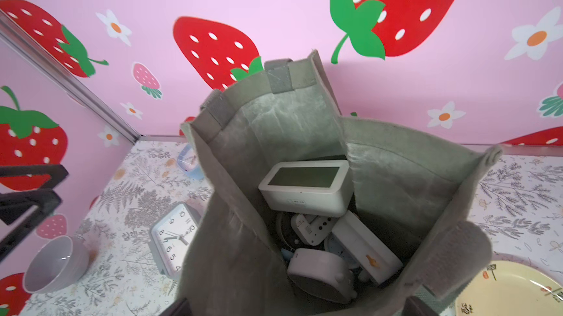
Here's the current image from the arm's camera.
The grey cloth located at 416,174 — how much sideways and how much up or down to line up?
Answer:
95 millimeters right / 18 millimeters up
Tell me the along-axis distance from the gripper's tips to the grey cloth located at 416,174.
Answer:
100 millimeters
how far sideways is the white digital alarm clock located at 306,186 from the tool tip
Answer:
10 millimeters right
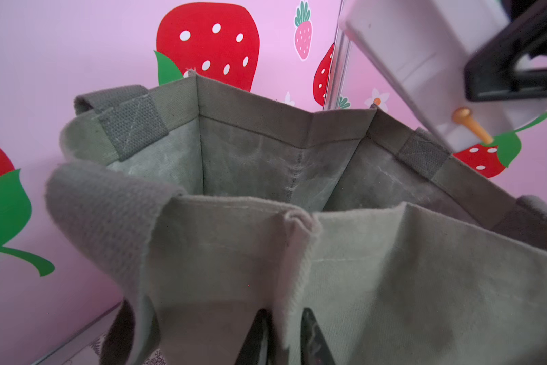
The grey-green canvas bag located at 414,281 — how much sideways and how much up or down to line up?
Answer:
59 millimeters right / 2 millimeters up
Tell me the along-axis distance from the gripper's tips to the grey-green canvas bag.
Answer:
14 millimeters
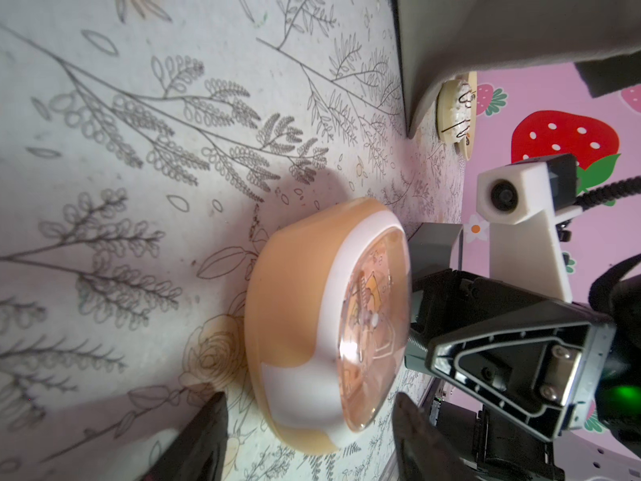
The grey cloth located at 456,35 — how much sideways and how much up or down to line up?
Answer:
106 millimeters right / 130 millimeters up
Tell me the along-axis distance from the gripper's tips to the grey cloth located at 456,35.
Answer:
180 millimeters
